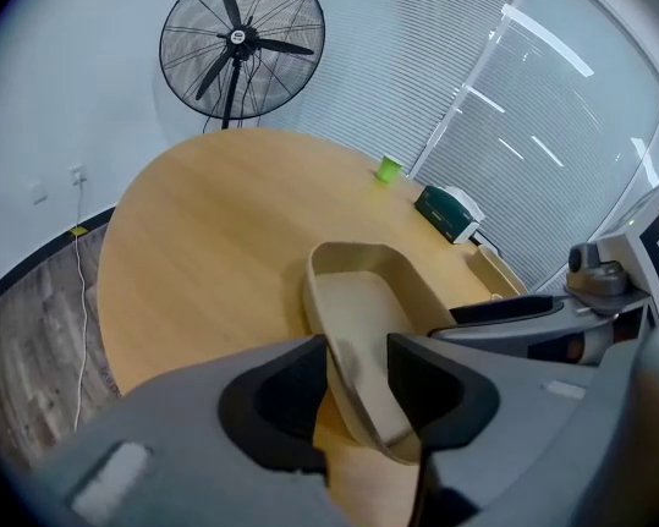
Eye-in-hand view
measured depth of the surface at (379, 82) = 639 mm
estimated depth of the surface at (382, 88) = 652 mm
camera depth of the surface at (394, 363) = 91 mm
